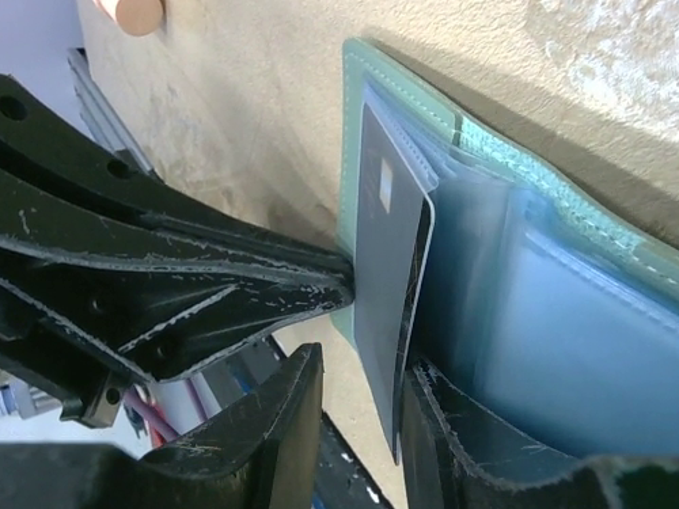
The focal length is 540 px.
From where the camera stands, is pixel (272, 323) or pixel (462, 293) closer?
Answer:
Pixel (462, 293)
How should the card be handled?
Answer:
Grip it gently by its edges and slide it along the sleeve without bending it.
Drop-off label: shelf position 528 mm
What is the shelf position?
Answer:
528 mm
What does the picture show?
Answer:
A black robotic gripper is at a thin card in an open wallet-like holder with clear bluish sleeves, lying on a worn tan surface.
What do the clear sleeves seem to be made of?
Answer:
They seem to be made of thin, flexible plastic.
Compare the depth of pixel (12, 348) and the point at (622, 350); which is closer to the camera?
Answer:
The point at (622, 350)
